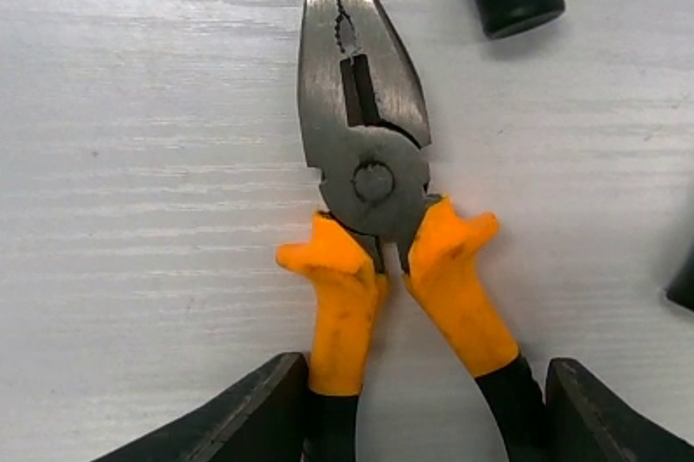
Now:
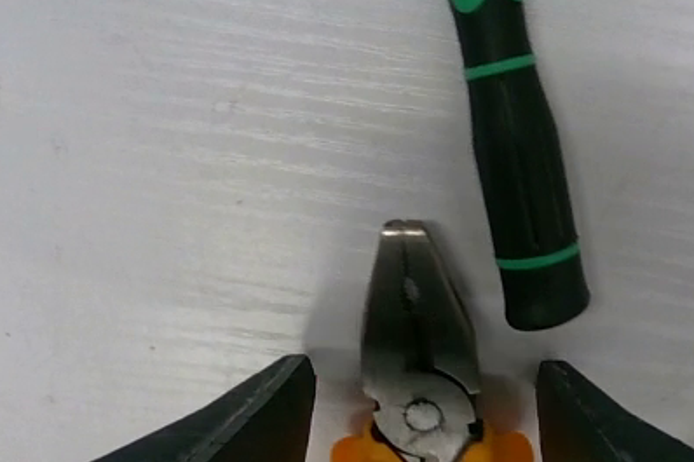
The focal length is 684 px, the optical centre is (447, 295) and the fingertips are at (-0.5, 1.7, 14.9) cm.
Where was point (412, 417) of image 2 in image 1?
[361, 185]
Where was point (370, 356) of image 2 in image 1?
[308, 115]
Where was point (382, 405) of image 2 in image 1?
[328, 174]
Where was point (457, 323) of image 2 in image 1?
[402, 62]
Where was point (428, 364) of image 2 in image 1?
[373, 116]
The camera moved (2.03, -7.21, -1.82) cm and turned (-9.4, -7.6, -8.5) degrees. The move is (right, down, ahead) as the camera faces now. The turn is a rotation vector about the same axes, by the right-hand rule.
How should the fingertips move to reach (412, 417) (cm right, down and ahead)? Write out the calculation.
In image 1: (361, 185)
Lens distortion: small
With the camera's turn undone = (361, 185) rotated by (9.4, 7.6, 8.5) degrees = (477, 62)
Parallax in y = 62 - 417 = -355 px
Pixels from centre = 62 - 295 = -233 px
Depth = (focal length * move down - pixels from centre * move ahead) / parallax = (684 * (-7.21) - (-233) * (-1.82)) / (-355) = (-4931.64 - 424.06) / (-355) = -5355.7 / (-355) = 15.1 cm
Right of the camera = (x - centre x) * depth / focal length = (412 - 447) * 15.1 / 684 = -0.8 cm
Down from the camera = (y - centre y) * depth / focal length = (417 - 295) * 15.1 / 684 = 2.7 cm
From the fingertips = (right, down, depth) - fingertips = (-0.8, 2.7, 15.1) - (-0.5, 1.7, 14.9) = (-0.3, 1.0, 0.2) cm
Between the fingers? yes
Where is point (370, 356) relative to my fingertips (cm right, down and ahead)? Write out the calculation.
In image 1: (308, 115)
Lens distortion: small
With the camera's turn undone = (308, 115) rotated by (9.4, 7.6, 8.5) degrees = (433, -20)
Parallax in y = -20 - 356 = -376 px
Pixels from centre = -20 - 295 = -315 px
Depth = (focal length * move down - pixels from centre * move ahead) / parallax = (684 * (-7.21) - (-315) * (-1.82)) / (-376) = (-4931.64 - 573.3) / (-376) = -5504.94 / (-376) = 14.6 cm
Right of the camera = (x - centre x) * depth / focal length = (370 - 447) * 14.6 / 684 = -1.6 cm
Down from the camera = (y - centre y) * depth / focal length = (356 - 295) * 14.6 / 684 = 1.3 cm
From the fingertips = (right, down, depth) - fingertips = (-1.6, 1.3, 14.6) - (-0.5, 1.7, 14.9) = (-1.1, -0.4, -0.3) cm
Between the fingers? yes
